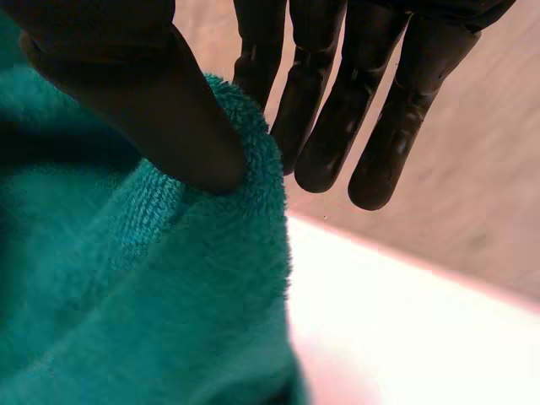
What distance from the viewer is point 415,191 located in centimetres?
58.8

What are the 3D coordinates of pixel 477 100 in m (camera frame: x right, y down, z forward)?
(0.329, -0.155, 0.515)

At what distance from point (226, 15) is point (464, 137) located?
547 mm

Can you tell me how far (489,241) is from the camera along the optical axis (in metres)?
0.540

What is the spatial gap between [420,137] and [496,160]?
4.65 inches

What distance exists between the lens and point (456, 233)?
0.565 m

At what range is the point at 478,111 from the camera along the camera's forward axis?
0.516m

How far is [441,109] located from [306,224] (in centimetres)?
29.3

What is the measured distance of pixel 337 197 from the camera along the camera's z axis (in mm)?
668

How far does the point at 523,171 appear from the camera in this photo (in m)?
0.500

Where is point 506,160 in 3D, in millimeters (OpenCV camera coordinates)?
(370, -60, 508)

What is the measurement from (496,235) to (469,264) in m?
0.065

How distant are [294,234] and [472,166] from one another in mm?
308

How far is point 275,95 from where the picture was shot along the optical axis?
0.701 metres

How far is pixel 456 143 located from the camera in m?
0.540

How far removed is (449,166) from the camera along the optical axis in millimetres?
552

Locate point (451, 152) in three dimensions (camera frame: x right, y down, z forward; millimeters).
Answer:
(306, -79, 546)

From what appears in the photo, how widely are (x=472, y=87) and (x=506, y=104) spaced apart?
2.12 inches
